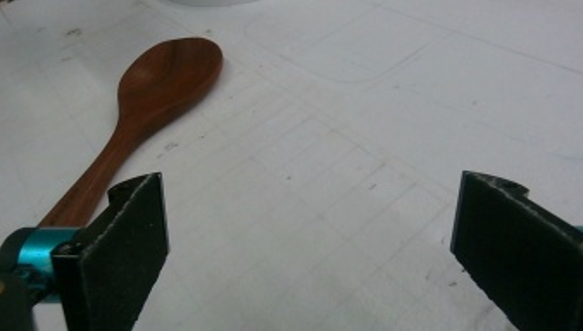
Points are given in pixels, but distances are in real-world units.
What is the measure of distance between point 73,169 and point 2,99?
0.14 meters

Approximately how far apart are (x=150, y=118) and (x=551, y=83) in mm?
245

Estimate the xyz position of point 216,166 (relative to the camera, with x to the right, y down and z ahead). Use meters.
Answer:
(-0.044, 0.001, 0.220)

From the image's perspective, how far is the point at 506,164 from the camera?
7.66 inches

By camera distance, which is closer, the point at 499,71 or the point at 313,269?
the point at 313,269

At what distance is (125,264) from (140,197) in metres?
0.02

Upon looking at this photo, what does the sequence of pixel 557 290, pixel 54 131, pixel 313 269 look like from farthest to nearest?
pixel 54 131, pixel 313 269, pixel 557 290

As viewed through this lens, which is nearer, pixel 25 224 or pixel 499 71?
pixel 25 224

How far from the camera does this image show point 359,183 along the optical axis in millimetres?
198

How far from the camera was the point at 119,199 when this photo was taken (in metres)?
0.08

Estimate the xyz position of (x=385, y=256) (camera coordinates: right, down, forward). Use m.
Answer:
(0.042, 0.041, 0.168)

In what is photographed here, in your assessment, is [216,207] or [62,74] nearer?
[216,207]

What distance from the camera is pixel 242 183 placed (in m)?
0.21

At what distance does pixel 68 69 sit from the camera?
32.5 cm

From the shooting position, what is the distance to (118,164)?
0.729ft

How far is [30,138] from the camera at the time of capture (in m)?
0.26

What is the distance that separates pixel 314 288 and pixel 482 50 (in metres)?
0.20

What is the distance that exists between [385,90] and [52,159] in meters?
0.23

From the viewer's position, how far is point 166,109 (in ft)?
0.80

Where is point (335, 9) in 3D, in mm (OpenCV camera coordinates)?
(37, -135, 330)

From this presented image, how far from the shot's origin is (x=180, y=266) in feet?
0.58

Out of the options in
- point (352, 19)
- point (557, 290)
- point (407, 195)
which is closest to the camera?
point (557, 290)

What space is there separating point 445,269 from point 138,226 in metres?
0.13
